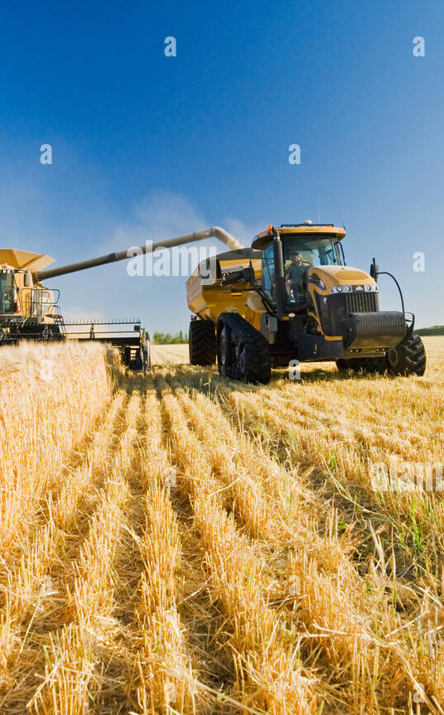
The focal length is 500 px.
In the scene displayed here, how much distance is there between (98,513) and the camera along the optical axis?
3514 mm

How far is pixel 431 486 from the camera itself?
3978 millimetres

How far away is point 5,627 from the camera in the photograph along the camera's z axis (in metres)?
2.21

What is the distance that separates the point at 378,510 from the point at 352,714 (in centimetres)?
204

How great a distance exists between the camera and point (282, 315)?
913 centimetres

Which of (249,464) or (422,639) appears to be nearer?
(422,639)

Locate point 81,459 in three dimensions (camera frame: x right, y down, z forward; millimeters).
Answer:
(-1470, 1044, 5204)

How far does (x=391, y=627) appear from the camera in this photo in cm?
239

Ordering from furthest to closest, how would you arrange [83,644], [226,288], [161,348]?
[161,348], [226,288], [83,644]

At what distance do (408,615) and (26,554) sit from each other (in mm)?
2058

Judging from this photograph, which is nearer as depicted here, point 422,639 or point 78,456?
point 422,639

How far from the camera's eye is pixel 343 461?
4.74 metres

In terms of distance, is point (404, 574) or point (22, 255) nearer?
point (404, 574)

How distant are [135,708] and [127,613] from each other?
652mm

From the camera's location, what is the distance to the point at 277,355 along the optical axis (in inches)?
387

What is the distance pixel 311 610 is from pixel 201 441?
3.51m

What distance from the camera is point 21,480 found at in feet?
13.0

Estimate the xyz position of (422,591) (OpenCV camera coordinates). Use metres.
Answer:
(1.01, 1.18, 2.84)

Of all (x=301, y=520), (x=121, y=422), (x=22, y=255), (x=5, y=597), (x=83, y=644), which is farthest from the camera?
(x=22, y=255)

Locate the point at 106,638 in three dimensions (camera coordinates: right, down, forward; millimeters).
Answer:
(-507, 1196, 2255)

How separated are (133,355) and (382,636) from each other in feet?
46.3

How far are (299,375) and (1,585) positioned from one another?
8.16 m

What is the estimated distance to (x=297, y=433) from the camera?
565cm
